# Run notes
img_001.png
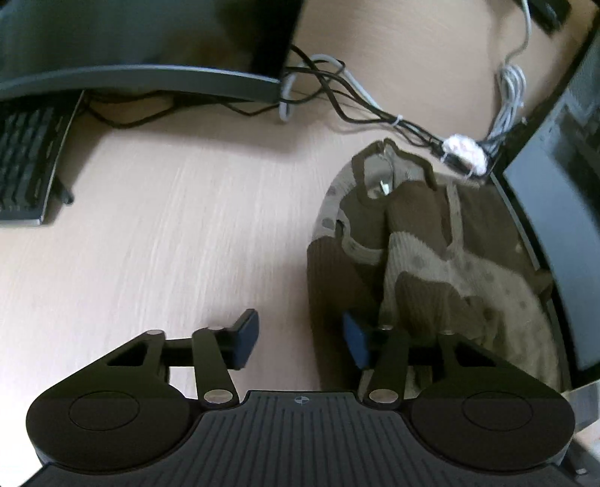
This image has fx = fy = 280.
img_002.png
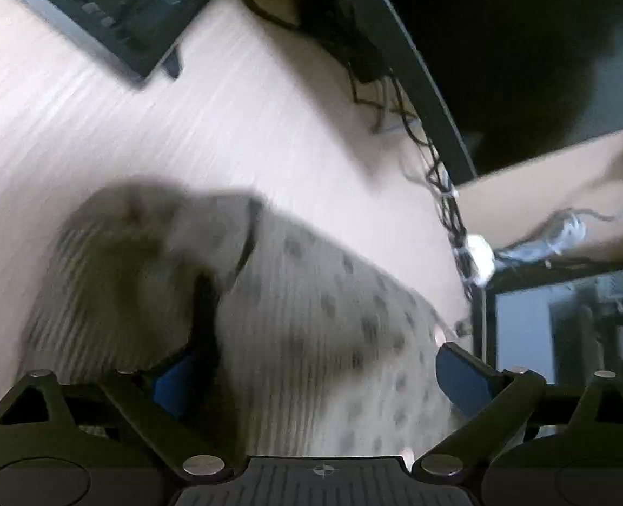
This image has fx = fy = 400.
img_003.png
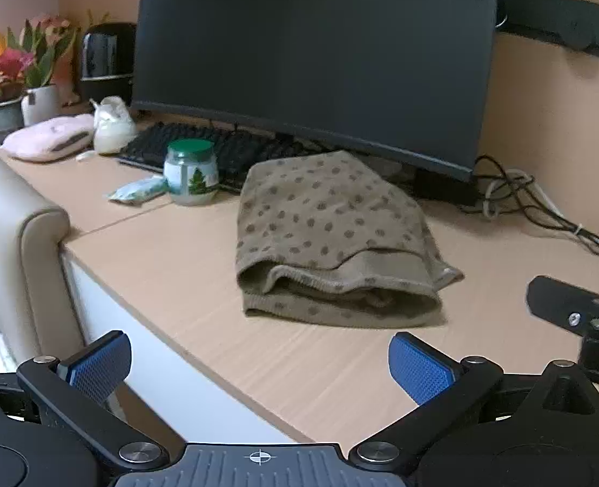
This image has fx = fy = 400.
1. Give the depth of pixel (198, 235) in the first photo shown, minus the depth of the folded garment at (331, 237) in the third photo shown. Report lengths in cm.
-20.1cm
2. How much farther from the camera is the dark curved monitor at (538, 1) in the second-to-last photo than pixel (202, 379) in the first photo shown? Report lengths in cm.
9.3cm
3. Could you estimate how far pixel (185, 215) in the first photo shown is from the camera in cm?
19.2cm
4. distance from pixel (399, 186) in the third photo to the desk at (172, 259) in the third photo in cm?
40.4cm
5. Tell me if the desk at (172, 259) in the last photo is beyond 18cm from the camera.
yes
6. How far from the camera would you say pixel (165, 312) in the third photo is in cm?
35.1cm
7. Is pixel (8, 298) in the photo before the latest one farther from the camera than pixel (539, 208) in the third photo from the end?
no
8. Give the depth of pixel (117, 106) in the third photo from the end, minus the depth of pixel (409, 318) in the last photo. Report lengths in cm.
-12.3cm
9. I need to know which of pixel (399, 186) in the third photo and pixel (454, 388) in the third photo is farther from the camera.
pixel (399, 186) in the third photo
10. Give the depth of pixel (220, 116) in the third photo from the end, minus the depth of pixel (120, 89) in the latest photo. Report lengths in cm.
-68.8cm
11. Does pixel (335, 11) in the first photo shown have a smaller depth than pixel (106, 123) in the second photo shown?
no
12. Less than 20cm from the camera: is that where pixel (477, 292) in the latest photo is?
no
